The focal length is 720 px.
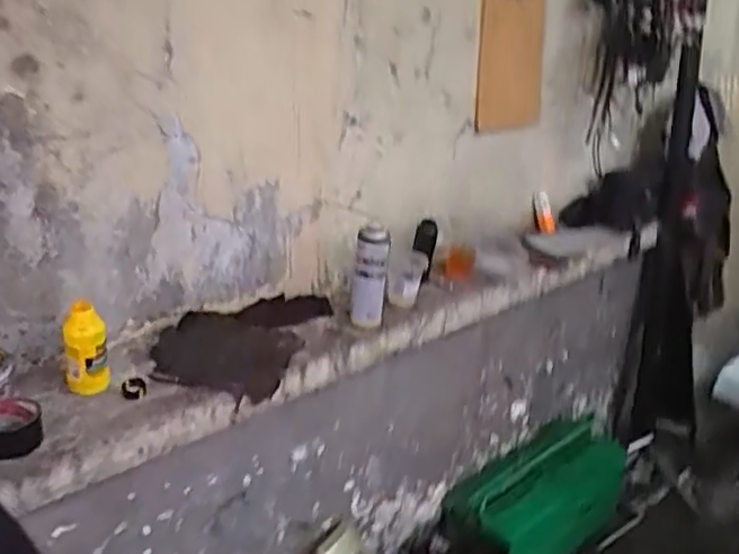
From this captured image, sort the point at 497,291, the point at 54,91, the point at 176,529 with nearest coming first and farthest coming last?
the point at 54,91, the point at 176,529, the point at 497,291

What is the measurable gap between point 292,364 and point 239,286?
208 mm

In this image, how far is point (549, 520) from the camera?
6.341 feet

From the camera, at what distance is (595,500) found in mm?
1993

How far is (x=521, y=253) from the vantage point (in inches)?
72.42

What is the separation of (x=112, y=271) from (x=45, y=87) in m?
0.330

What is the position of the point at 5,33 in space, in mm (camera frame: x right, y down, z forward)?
(-517, -346, 1021)

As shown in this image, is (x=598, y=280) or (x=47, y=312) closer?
(x=47, y=312)

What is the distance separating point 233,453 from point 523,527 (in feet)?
3.070

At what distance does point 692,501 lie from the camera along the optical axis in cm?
203.6

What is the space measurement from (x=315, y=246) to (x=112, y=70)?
527 mm

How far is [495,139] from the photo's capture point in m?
1.776

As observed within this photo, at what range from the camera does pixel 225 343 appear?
1.337 m

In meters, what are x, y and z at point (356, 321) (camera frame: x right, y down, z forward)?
(-0.026, 0.091, 1.467)

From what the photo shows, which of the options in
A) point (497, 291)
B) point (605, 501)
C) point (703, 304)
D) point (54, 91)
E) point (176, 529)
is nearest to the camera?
point (54, 91)

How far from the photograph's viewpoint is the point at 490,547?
167.3cm

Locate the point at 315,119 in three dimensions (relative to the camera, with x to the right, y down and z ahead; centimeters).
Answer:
(-11.0, -32.3, 147.9)

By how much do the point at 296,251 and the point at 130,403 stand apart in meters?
0.484

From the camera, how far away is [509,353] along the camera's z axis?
1.839 metres

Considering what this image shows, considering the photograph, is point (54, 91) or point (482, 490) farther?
point (482, 490)

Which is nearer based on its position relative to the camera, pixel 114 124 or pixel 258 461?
pixel 114 124

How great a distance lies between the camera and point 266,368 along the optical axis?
1309 millimetres

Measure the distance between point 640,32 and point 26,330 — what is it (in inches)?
61.66
